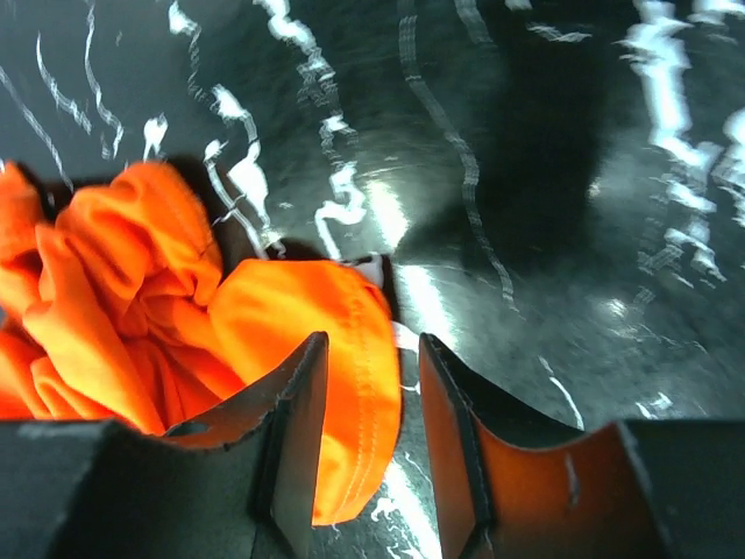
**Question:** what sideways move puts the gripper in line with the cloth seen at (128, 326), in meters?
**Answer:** 0.107 to the left

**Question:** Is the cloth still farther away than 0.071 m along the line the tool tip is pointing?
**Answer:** no

